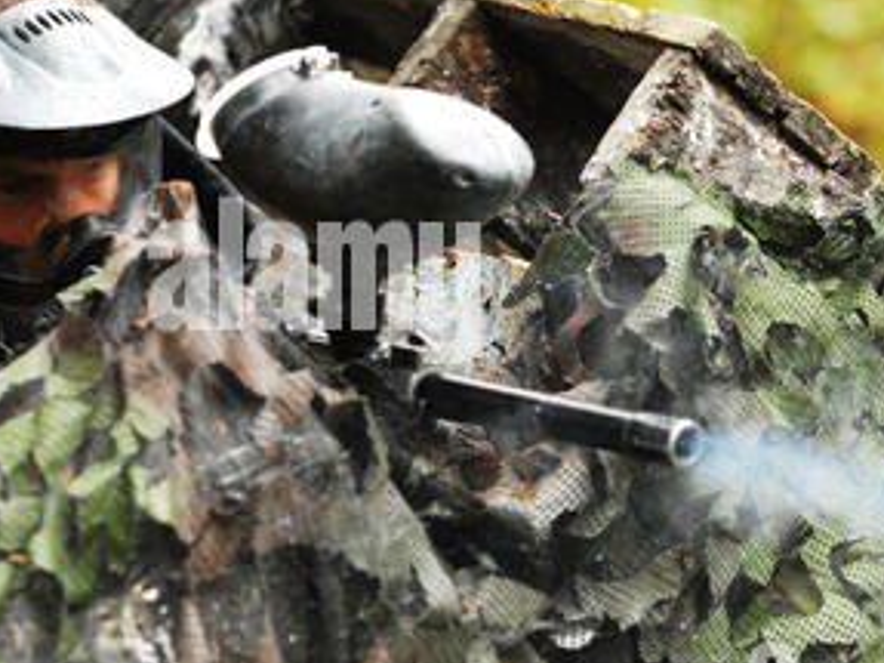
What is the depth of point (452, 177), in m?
4.253
